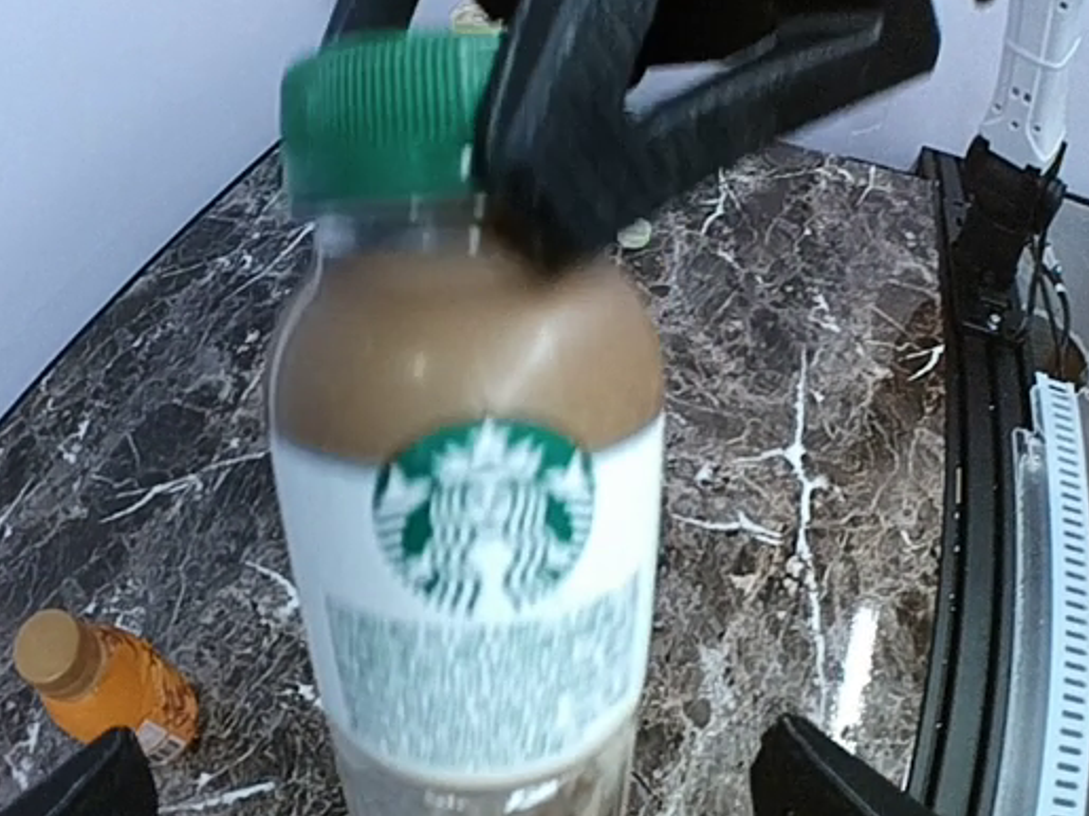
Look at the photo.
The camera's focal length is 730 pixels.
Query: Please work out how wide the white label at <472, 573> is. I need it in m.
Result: It measures about 0.046m.
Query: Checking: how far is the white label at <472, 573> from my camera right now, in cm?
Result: It's roughly 7.8cm from the lens.
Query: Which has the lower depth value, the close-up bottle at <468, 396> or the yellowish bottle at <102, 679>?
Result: Should be the close-up bottle.
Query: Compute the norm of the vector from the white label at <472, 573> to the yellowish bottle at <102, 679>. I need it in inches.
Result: Close to 11.6in.
